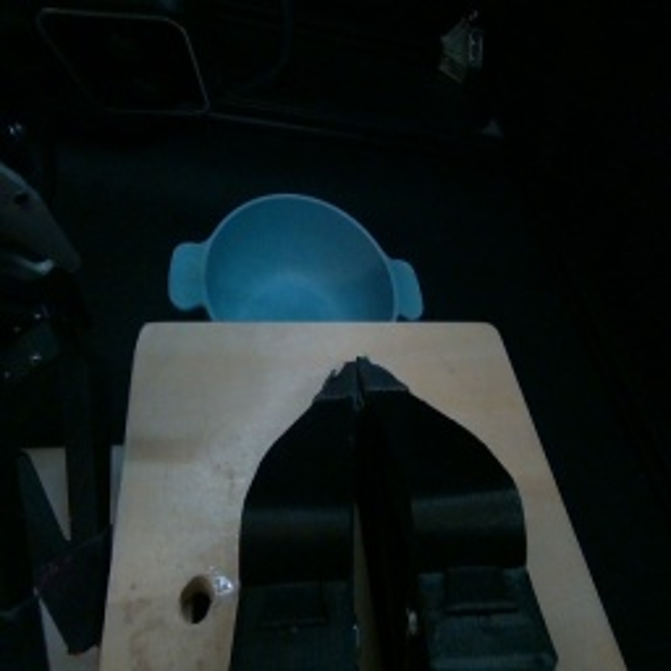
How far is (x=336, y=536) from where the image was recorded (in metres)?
0.07

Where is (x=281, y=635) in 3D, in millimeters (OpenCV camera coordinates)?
(-8, 37, 67)

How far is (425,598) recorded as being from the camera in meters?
0.07

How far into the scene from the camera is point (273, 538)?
72mm

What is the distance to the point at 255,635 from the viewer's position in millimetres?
67

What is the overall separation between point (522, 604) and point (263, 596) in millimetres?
44

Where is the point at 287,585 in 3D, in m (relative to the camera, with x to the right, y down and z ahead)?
(-0.008, 0.033, 0.072)

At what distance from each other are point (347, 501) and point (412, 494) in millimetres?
12

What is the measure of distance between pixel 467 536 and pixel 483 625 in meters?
0.01

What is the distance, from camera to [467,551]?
71 mm

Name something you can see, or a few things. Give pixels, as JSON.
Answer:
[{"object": "wooden box", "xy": [195, 420]}, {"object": "bowl", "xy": [289, 263]}]

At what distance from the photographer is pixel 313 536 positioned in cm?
7.2

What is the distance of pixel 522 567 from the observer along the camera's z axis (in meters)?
0.07

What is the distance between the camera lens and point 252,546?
0.07 m

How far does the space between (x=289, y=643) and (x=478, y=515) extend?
0.04m
